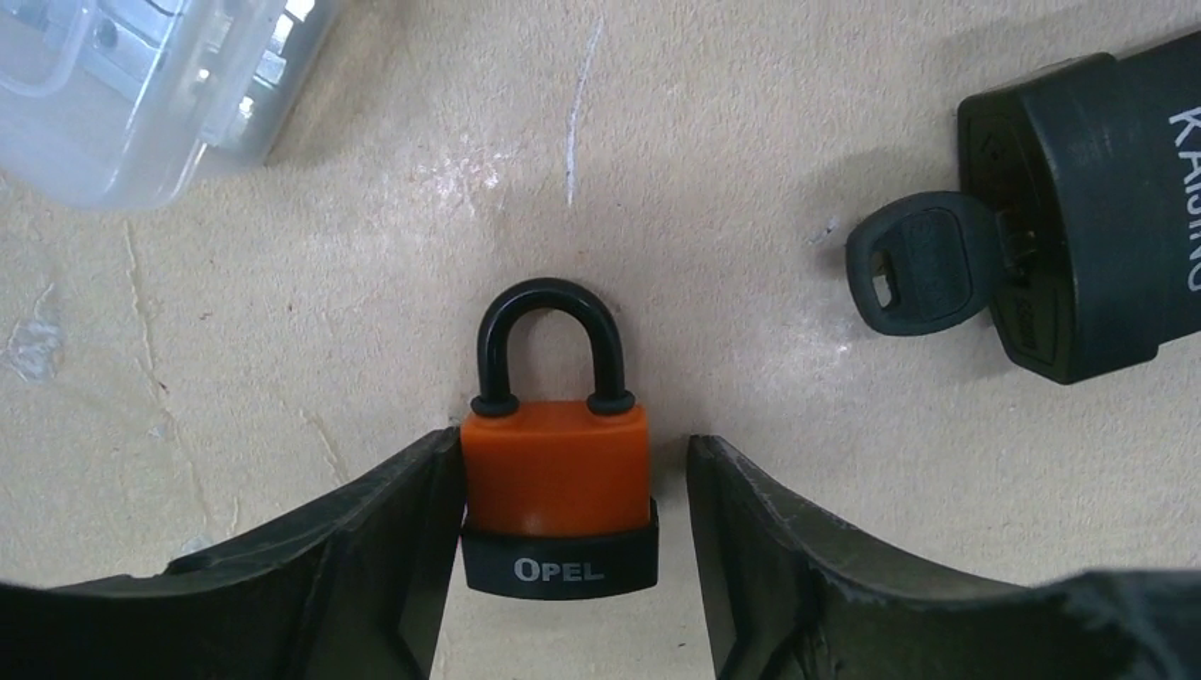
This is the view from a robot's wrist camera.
From the camera's view, can you rule out the key at (924,248) being to the left of the orange-bodied padlock?
Answer: yes
If the orange-bodied padlock's image x-coordinate (increasing rightward) were mistakenly reported using the key at (924,248)'s, would the value be too large or too small?
Answer: too large
